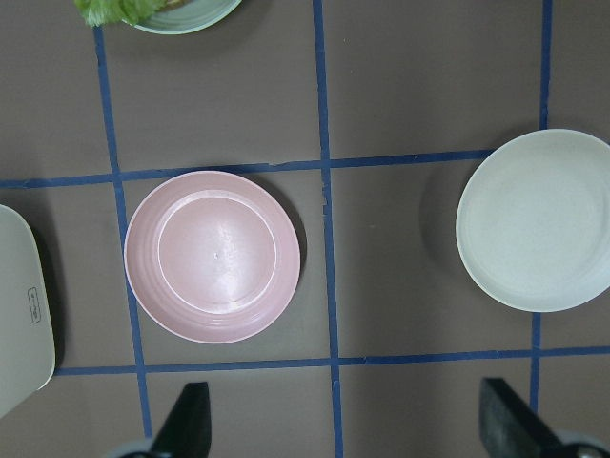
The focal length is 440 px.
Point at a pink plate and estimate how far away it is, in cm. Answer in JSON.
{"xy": [213, 260], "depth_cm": 52.7}
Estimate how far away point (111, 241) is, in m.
0.53
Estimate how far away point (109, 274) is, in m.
0.54
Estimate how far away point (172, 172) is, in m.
0.51
